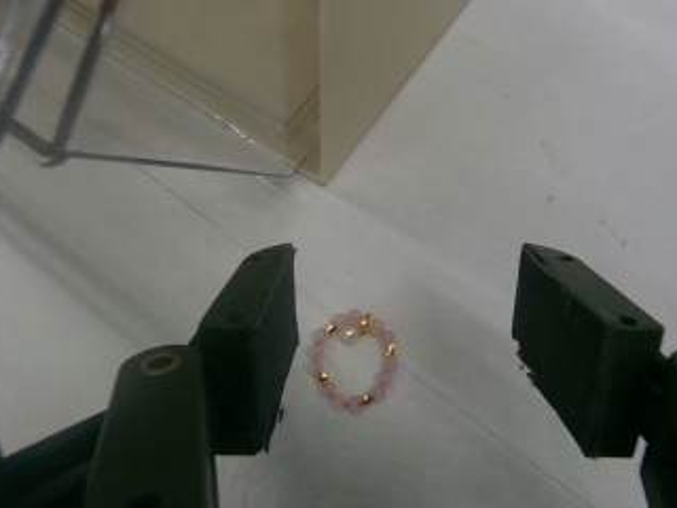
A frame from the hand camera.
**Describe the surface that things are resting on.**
It is a flat, whitish surface with a thin line running across it and a few dark specks.

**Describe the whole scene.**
A pink beaded bracelet with gold-coloured beads lies on a whitish surface between two dark gripper fingers. Behind it is a beige, box-like object, with a clear piece and a wire-like frame at the upper left.

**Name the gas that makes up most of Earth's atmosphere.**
Nitrogen makes up most of Earth's atmosphere.

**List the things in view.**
Pink beaded bracelet, beige box-like object, clear piece with a wire-like frame, dark gripper fingers

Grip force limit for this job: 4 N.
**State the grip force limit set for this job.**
The grip force limit is 4 N.

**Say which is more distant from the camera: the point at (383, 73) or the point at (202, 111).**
The point at (202, 111).

